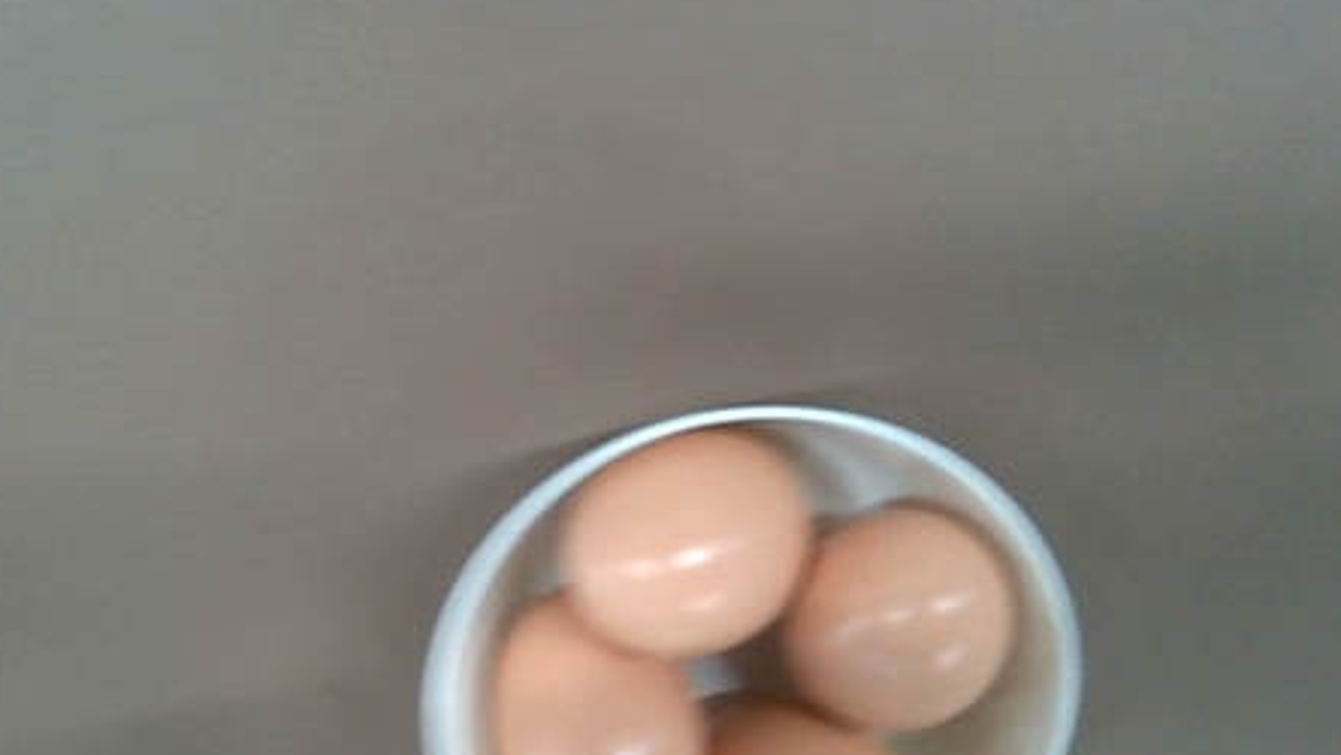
The orange-brown egg at pixel (901, 620) is roughly 4.0 cm across.
